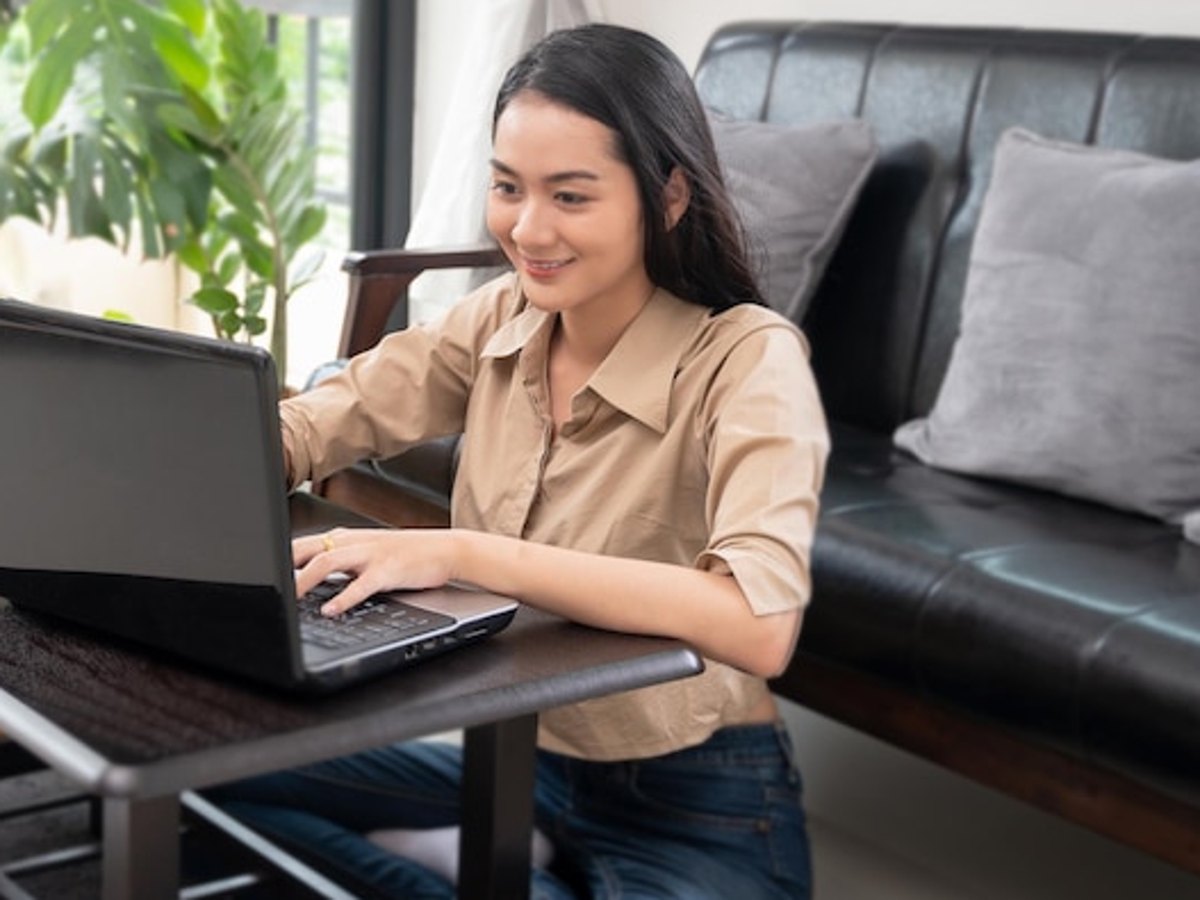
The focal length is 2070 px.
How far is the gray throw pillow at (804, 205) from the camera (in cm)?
295.9
